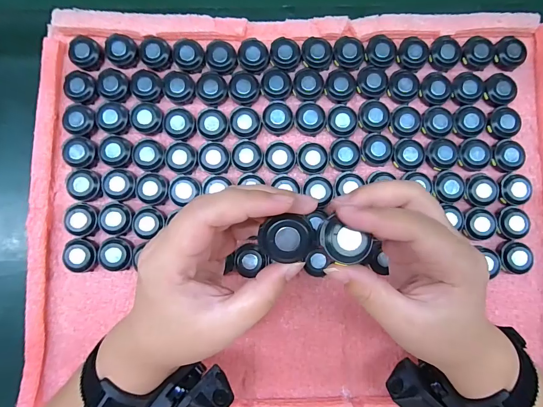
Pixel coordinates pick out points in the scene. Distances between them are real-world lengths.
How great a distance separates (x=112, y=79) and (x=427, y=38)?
30.2 centimetres

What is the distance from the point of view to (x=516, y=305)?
287 mm

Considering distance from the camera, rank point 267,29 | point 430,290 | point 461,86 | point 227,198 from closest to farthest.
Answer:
point 227,198 → point 430,290 → point 461,86 → point 267,29

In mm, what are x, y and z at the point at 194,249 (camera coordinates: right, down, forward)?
(-36, 22, 163)

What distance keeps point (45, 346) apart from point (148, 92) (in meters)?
0.25

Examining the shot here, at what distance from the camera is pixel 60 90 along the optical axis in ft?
1.11

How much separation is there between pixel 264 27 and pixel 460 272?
0.28 meters

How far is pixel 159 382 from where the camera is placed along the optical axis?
0.748 ft

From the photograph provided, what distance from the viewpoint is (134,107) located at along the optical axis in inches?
12.84

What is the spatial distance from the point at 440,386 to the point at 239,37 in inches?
13.67

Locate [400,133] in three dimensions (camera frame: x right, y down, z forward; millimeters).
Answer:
(123, -66, 305)

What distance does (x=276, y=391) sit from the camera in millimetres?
302

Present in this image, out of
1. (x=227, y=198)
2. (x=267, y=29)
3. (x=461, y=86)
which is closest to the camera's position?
(x=227, y=198)

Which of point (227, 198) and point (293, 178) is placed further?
point (293, 178)

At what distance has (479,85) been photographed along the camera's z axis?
0.30 metres

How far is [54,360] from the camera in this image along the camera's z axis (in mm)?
320

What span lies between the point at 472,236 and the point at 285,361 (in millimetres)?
207

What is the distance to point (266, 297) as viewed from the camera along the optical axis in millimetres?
182

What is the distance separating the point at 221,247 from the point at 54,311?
215mm

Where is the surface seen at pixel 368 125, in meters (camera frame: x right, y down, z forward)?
(0.092, -0.073, 0.305)

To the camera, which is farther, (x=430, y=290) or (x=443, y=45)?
(x=443, y=45)

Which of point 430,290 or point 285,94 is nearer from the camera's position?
point 430,290

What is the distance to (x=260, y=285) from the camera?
18.3 centimetres
